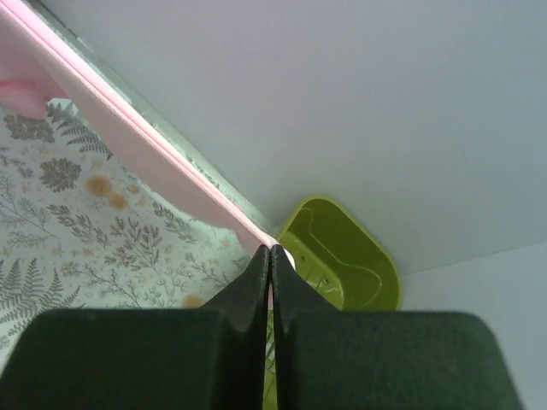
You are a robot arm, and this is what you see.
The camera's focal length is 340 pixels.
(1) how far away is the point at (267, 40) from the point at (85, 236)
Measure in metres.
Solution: 0.418 m
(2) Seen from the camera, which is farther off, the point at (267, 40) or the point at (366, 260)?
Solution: The point at (366, 260)
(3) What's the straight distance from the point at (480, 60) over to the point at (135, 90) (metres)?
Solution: 0.616 m
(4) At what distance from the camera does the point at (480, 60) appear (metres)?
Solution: 0.403 m
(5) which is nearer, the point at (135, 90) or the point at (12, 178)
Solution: The point at (12, 178)
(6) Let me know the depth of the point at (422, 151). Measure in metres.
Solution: 0.505 m
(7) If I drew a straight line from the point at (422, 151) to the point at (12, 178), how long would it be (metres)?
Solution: 0.625 m
